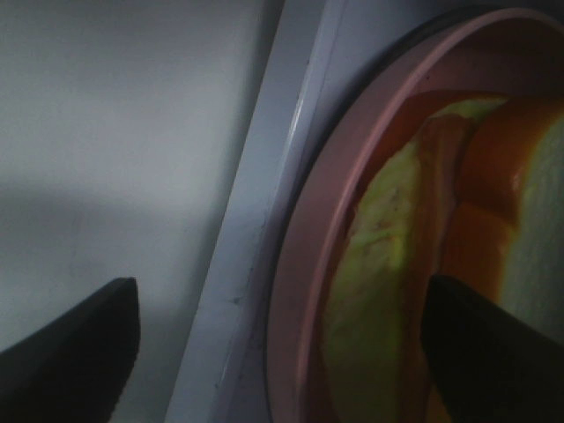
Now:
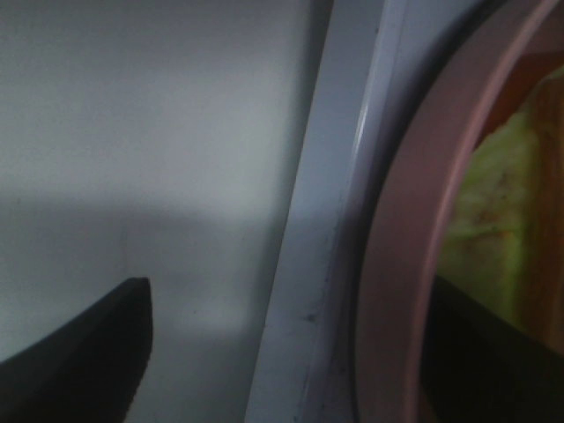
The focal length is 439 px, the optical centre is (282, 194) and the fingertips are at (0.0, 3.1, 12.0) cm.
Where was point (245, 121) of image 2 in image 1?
[194, 123]
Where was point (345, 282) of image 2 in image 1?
[266, 268]
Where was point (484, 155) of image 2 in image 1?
[385, 175]
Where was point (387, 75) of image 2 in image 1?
[313, 101]
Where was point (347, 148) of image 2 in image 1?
[277, 159]
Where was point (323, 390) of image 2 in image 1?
[242, 357]
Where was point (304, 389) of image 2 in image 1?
[226, 360]
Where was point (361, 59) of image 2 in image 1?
[293, 85]
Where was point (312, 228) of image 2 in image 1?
[243, 222]
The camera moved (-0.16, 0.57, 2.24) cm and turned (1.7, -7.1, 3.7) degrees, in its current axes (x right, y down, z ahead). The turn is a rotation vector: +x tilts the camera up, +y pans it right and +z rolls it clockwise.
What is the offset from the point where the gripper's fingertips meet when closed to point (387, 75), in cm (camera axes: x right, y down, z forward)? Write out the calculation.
In image 1: (313, 101)
Lens distortion: small
Without the rotation = (313, 101) rotated by (-1.7, 7.1, -3.7) degrees = (362, 110)
Parallax in y = 110 − 75 = 35 px
Pixels from centre = 110 − 194 = -84 px
Depth = (focal length × move down − pixels from centre × move ahead) ÷ parallax = (439 × 0.57 − (-84) × 2.24) ÷ 35 = (250.23 − (-188.16)) ÷ 35 = 438.39 ÷ 35 = 12.5 cm
Right of the camera = (x − centre x) × depth ÷ focal length = (387 − 282) × 12.5 ÷ 439 = 3.0 cm
Down from the camera = (y − centre y) × depth ÷ focal length = (75 − 194) × 12.5 ÷ 439 = -3.4 cm
Offset = (right, down, depth) − fingertips = (3.0, -3.4, 12.5) − (0.0, 3.1, 12.0) = (3.0, -6.5, 0.5) cm
Between the fingers? no
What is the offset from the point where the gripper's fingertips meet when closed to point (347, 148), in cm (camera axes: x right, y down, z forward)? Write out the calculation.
In image 1: (277, 159)
Lens distortion: small
Without the rotation = (277, 159) rotated by (-1.7, 7.1, -3.7) degrees = (330, 171)
Parallax in y = 171 − 148 = 23 px
Pixels from centre = 171 − 194 = -23 px
Depth = (focal length × move down − pixels from centre × move ahead) ÷ parallax = (439 × 0.57 − (-23) × 2.24) ÷ 23 = (250.23 − (-51.52)) ÷ 23 = 301.75 ÷ 23 = 13.1 cm
Right of the camera = (x − centre x) × depth ÷ focal length = (347 − 282) × 13.1 ÷ 439 = 1.9 cm
Down from the camera = (y − centre y) × depth ÷ focal length = (148 − 194) × 13.1 ÷ 439 = -1.4 cm
Offset = (right, down, depth) − fingertips = (1.9, -1.4, 13.1) − (0.0, 3.1, 12.0) = (1.9, -4.5, 1.1) cm
Between the fingers? no
